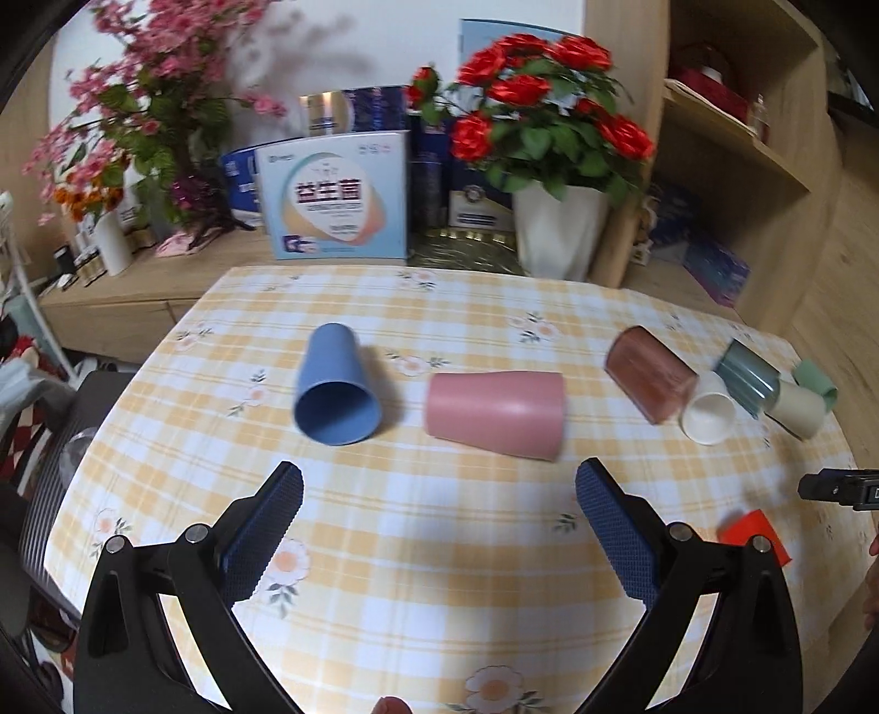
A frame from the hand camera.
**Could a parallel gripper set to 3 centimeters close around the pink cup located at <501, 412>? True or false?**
false

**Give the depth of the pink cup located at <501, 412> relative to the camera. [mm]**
242

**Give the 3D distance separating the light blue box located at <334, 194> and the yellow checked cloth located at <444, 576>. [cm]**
57.2

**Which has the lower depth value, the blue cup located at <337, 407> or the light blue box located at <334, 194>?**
blue cup

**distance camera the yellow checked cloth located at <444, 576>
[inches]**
7.9

